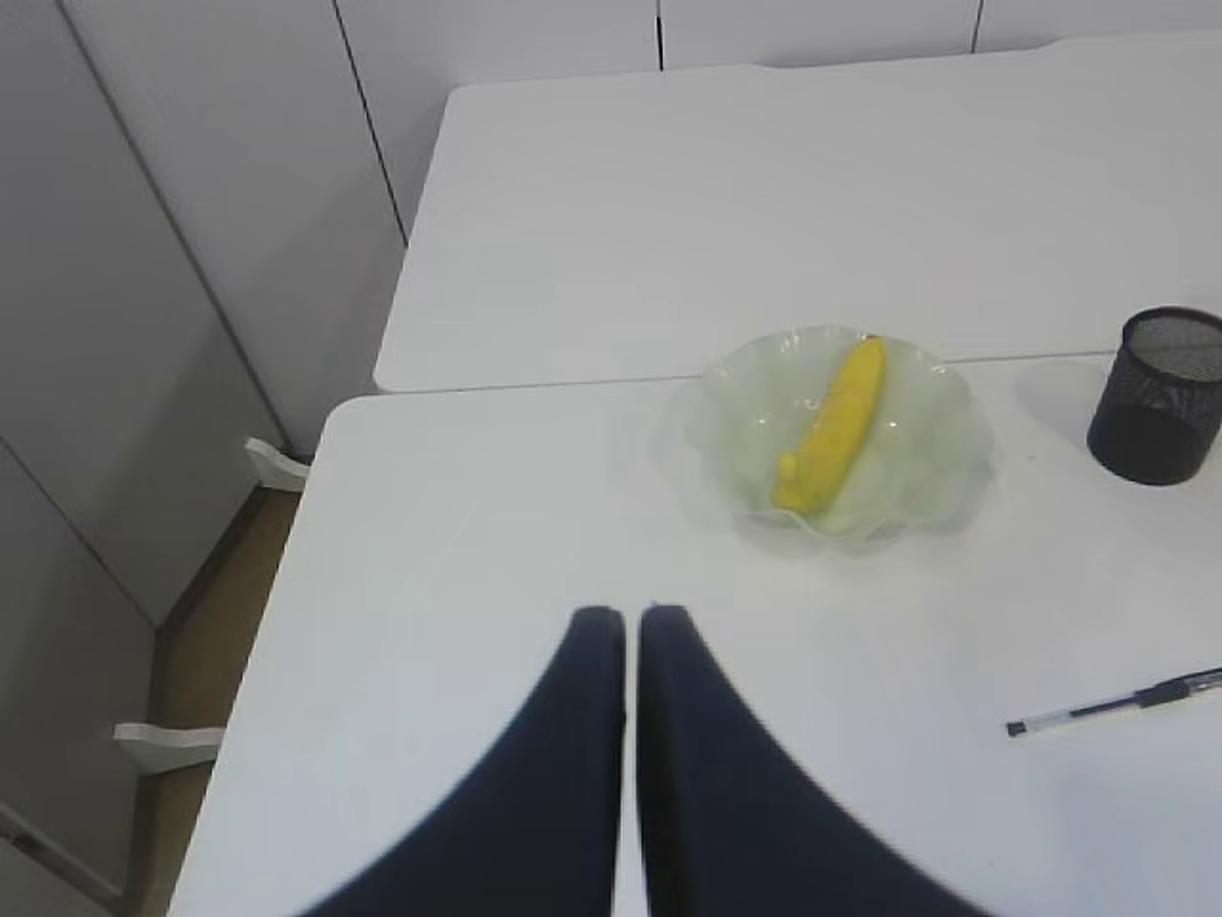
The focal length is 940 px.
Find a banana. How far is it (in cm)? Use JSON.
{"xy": [831, 425], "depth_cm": 70.1}
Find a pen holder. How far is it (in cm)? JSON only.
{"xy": [1159, 398], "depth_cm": 64.5}
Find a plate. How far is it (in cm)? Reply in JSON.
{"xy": [745, 440], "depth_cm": 73.8}
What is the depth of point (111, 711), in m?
1.311
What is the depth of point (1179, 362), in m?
0.694
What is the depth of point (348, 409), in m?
0.822
